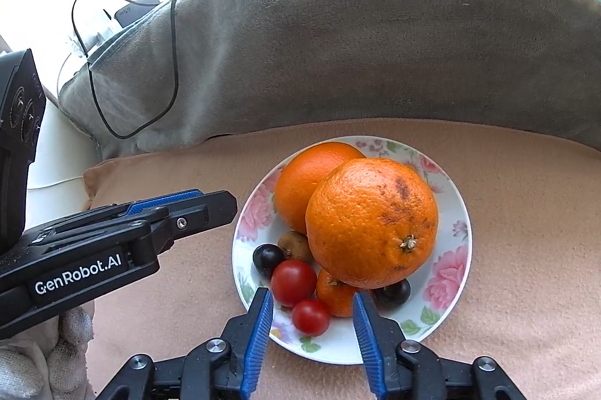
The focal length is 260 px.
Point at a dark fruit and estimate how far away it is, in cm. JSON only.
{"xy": [267, 255], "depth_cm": 18.5}
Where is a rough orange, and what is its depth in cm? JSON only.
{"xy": [333, 292], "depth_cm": 16.3}
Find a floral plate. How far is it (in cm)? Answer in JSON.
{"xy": [437, 283], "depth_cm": 15.7}
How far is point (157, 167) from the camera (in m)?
0.342
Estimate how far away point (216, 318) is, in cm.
21.7
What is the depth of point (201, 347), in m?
0.075
